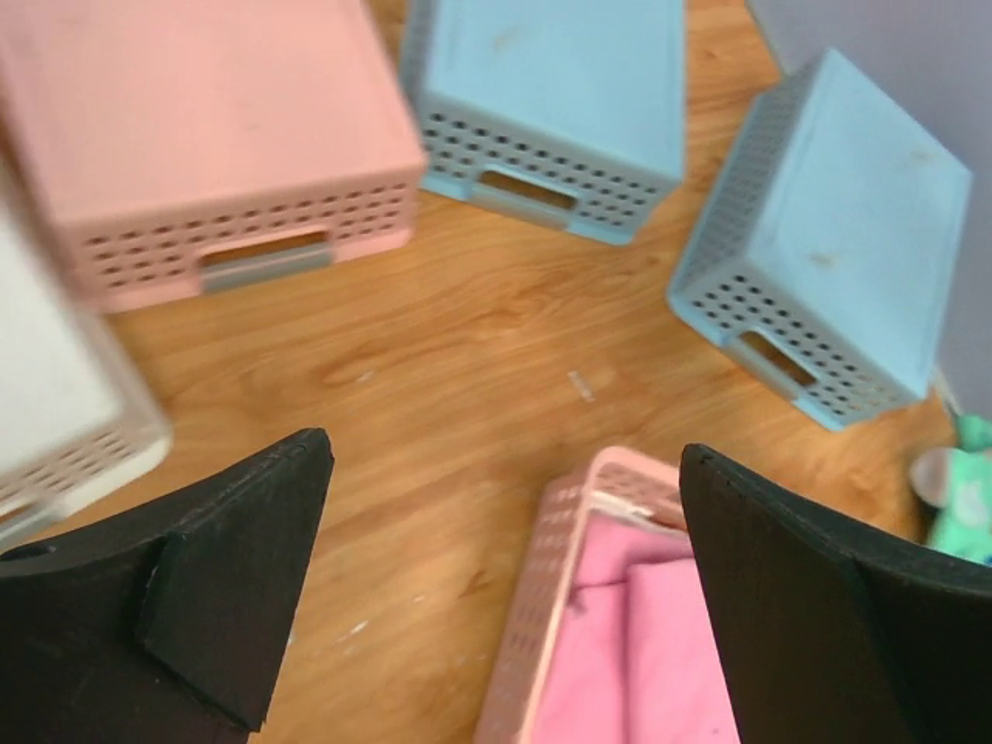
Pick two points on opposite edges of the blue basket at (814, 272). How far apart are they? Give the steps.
True size: about 22.2 cm
Opposite edges: (728, 162), (941, 322)
Apparent size = sqrt((941 - 728)^2 + (322 - 162)^2) = 266 px
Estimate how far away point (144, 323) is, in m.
0.35
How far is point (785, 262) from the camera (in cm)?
43.7
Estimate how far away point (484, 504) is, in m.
0.40
